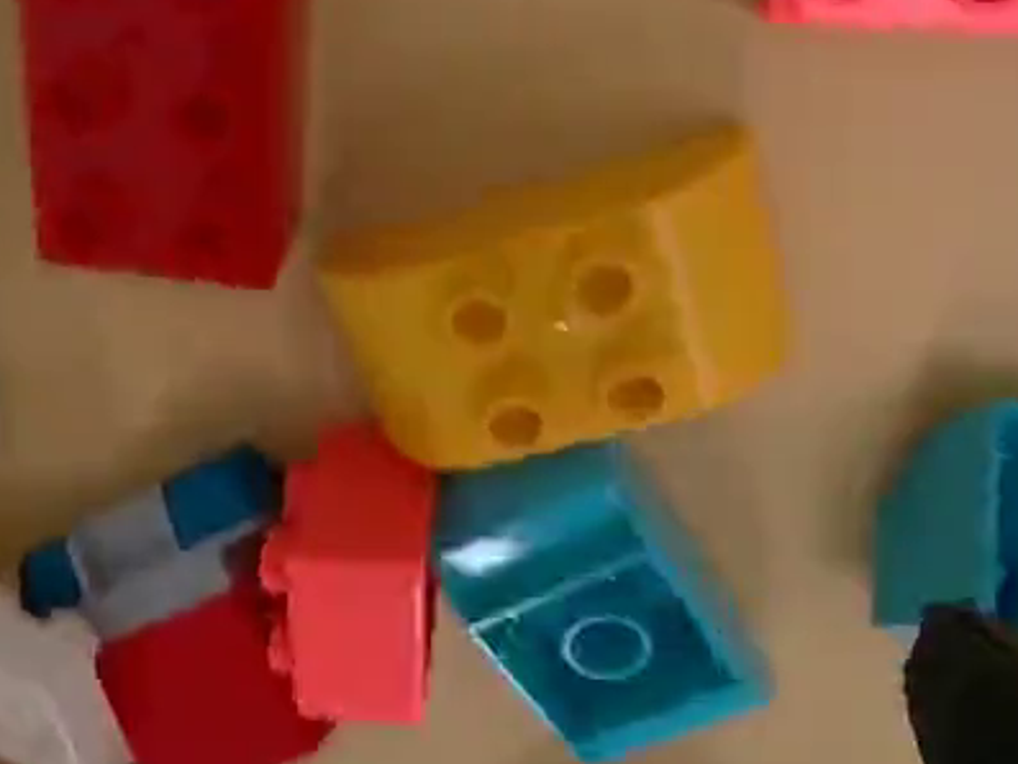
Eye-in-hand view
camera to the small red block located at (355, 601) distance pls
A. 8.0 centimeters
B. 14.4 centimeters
B
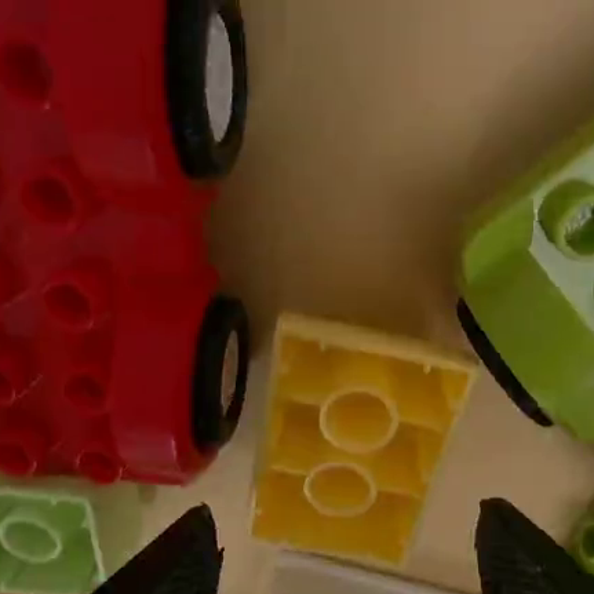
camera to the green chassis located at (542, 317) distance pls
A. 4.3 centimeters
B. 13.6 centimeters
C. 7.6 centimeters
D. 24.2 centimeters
C
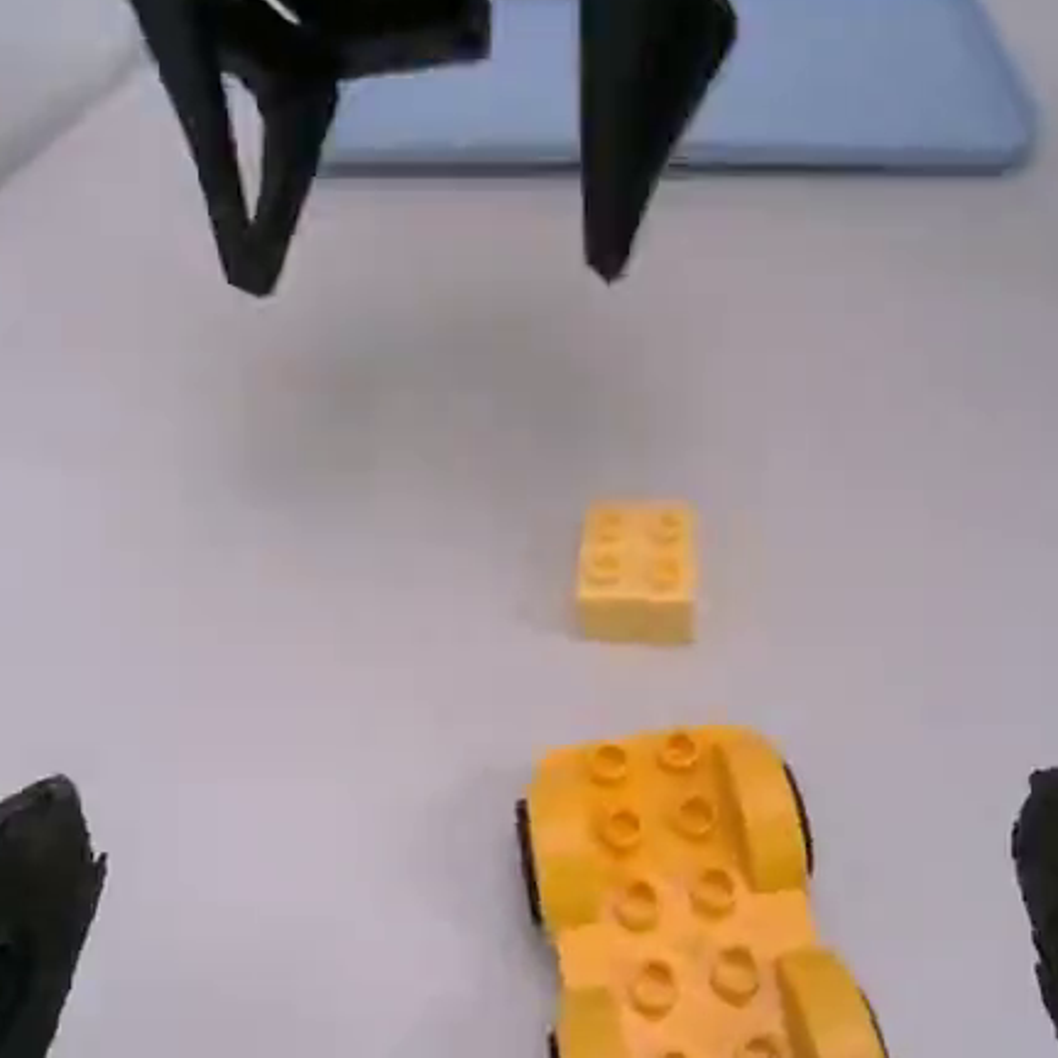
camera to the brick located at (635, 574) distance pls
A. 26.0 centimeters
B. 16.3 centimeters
A
